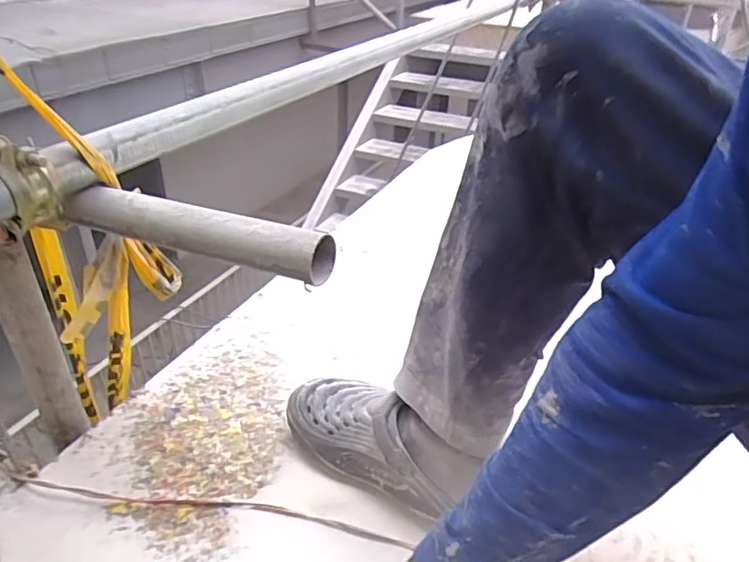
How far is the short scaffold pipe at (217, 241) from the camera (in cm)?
53.7
